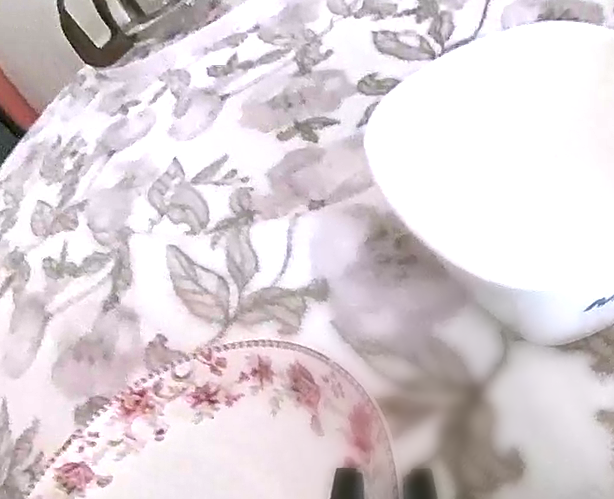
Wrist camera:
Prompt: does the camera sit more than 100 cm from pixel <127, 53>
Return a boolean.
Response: false

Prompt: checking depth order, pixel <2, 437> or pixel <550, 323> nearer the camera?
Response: pixel <550, 323>

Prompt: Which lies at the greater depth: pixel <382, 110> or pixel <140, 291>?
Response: pixel <140, 291>

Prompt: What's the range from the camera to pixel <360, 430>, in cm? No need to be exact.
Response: 14

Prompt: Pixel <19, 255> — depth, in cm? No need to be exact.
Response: 37

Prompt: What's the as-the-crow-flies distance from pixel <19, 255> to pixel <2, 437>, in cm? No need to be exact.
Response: 15

